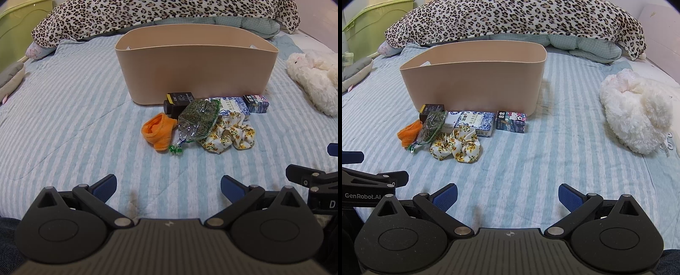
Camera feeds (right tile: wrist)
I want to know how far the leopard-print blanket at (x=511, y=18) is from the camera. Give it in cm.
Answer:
55.1
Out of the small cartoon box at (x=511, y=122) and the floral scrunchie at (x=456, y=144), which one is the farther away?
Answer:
small cartoon box
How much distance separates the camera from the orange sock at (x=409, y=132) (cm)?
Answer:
24.0
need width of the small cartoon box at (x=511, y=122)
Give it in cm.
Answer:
3.5
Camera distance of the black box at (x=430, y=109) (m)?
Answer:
0.257
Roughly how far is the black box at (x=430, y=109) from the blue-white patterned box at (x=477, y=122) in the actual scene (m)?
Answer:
0.095
